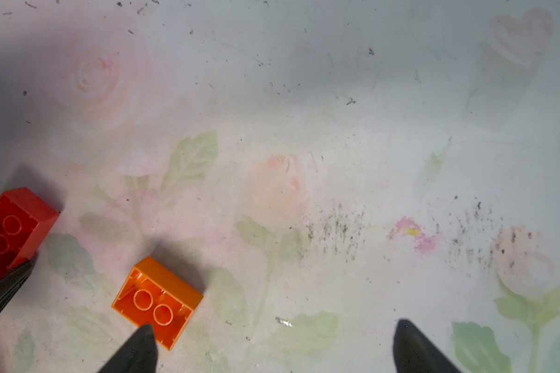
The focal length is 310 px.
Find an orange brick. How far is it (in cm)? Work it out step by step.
Location: (158, 302)
Opposite edges: (126, 279), (186, 323)
Apparent span = √((186 − 126)² + (323 − 279)²) = 74 px
True span ≈ 4.7 cm
Distance = focal length × true span / apparent span = 310 × 4.7 / 74 = 19.7 cm
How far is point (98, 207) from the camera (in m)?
0.23
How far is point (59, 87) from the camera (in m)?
0.23
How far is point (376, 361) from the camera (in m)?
0.21
